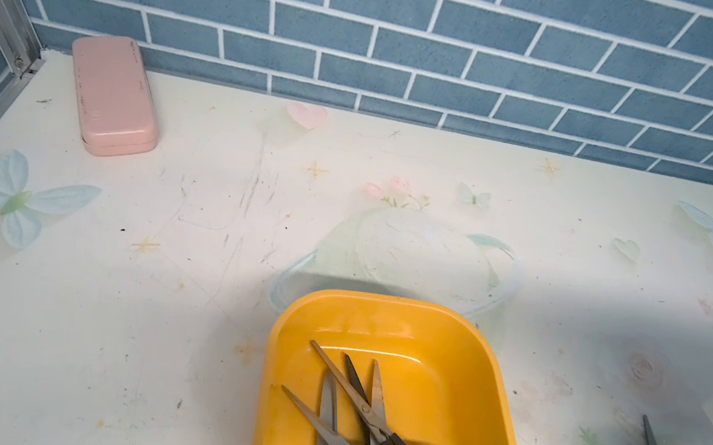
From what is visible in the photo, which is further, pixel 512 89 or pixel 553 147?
pixel 553 147

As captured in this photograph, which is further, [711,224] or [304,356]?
[711,224]

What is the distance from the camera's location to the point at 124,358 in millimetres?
264

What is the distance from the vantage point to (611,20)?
0.469 m

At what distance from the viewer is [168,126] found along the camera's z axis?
1.388 ft

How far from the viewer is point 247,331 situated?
0.299 metres

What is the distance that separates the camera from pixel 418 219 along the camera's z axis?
423 mm

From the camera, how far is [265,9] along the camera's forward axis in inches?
18.24

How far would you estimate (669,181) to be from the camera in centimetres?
58.3

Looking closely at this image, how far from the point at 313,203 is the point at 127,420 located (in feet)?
0.815

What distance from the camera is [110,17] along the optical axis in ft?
1.541

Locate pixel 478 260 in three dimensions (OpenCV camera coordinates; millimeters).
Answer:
(128, 40, 406)

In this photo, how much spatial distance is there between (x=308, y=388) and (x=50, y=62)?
0.478 m

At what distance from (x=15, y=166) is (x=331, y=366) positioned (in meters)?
0.357

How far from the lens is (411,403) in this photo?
0.957 feet

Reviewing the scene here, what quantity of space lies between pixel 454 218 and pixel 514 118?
0.682 feet

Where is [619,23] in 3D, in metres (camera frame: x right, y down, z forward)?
(0.291, -0.205, 0.472)

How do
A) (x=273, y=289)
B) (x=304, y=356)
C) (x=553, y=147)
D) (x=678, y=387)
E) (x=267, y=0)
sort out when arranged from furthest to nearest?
1. (x=553, y=147)
2. (x=267, y=0)
3. (x=678, y=387)
4. (x=273, y=289)
5. (x=304, y=356)

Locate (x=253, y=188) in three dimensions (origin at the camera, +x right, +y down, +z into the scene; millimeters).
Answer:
(-112, -32, 396)

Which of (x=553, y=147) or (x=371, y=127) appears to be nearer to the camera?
(x=371, y=127)

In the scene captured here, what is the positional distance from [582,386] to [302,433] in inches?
10.25

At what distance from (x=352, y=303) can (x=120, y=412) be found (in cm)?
18.3

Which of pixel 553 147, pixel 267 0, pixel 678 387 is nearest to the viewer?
pixel 678 387
